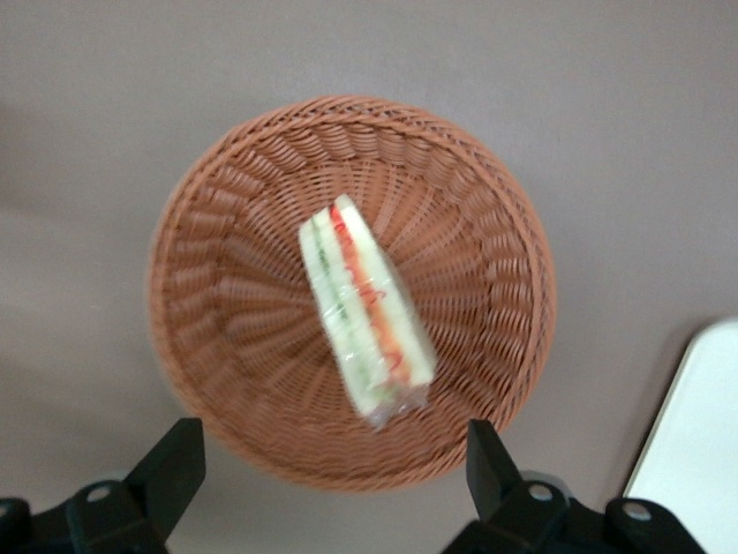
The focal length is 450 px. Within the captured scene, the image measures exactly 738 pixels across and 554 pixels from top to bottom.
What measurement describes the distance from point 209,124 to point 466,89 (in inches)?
7.86

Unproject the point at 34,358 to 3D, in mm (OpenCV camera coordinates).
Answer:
(-299, 66, 393)

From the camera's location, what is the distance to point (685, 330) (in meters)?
0.372

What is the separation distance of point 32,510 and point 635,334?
1.886ft

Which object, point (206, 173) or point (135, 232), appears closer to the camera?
point (206, 173)

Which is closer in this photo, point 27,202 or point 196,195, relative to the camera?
point 196,195

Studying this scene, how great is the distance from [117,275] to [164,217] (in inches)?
4.18

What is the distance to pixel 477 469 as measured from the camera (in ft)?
0.427

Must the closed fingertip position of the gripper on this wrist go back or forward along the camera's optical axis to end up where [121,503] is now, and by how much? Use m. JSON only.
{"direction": "back", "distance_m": 0.062}

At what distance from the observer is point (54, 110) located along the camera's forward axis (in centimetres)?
34.7

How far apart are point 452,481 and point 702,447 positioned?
220 millimetres

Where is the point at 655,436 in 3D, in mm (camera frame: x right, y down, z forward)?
(245, 133, 385)

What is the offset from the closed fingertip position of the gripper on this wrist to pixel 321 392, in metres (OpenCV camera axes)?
(-0.031, 0.040, 0.214)

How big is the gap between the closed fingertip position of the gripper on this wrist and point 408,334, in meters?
0.109

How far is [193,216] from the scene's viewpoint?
0.318 metres

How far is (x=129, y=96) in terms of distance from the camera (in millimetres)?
344

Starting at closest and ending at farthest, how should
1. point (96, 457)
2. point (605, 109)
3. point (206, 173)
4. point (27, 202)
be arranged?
point (206, 173) < point (605, 109) < point (27, 202) < point (96, 457)

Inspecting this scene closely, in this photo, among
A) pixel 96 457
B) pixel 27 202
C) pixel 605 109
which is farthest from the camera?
pixel 96 457

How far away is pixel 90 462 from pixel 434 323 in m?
0.344

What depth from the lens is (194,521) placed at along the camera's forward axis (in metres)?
0.425

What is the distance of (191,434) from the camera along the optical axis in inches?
5.46

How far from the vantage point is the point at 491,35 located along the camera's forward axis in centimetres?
32.8

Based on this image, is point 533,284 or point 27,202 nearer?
point 533,284

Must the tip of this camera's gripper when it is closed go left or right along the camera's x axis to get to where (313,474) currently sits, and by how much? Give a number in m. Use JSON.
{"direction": "left", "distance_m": 0.034}

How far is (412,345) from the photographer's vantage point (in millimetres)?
262

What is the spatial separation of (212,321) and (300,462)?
0.134 metres

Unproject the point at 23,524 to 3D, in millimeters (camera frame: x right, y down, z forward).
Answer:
(-77, 53, 98)
